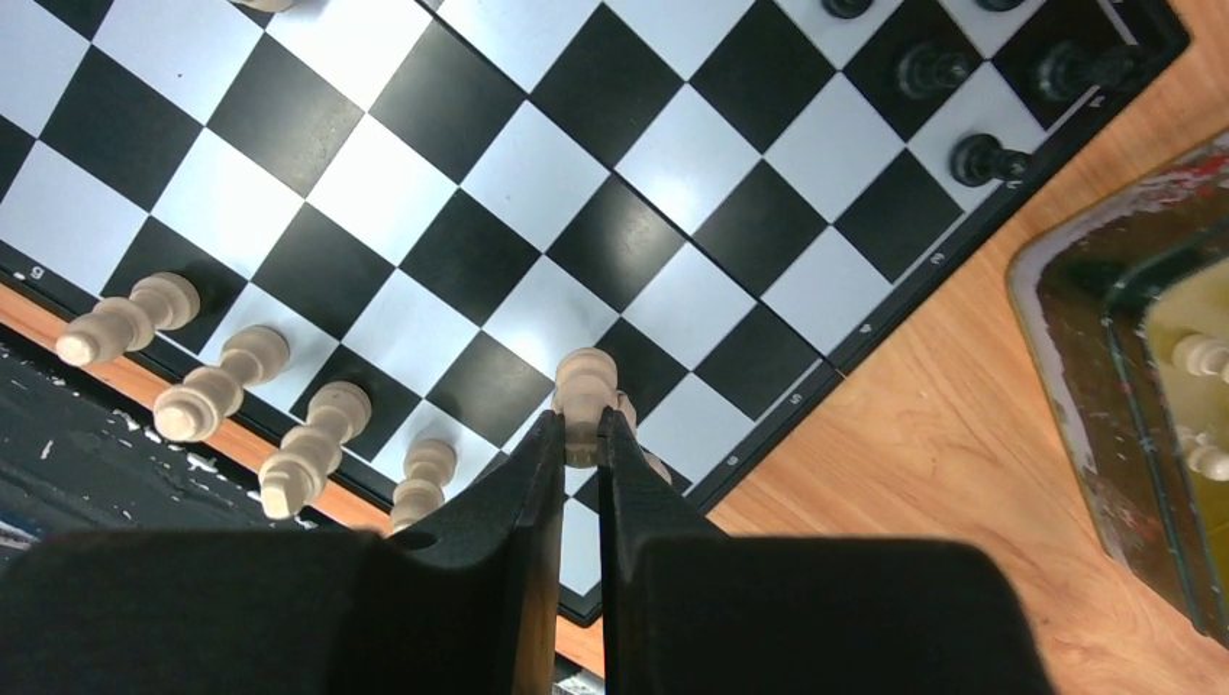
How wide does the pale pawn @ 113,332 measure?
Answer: Around 1.5 cm
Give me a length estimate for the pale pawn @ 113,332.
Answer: Around 4.1 cm
